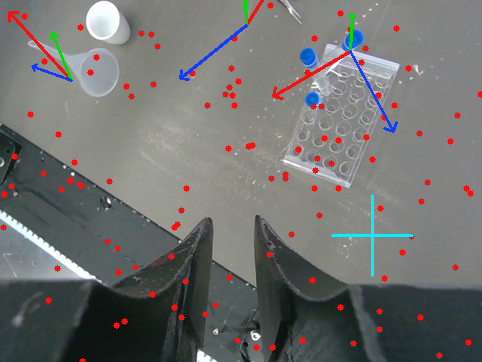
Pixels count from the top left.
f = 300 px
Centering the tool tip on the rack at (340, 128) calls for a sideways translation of 11.8 cm to the right.
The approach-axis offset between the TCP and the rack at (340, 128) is 18.5 cm.
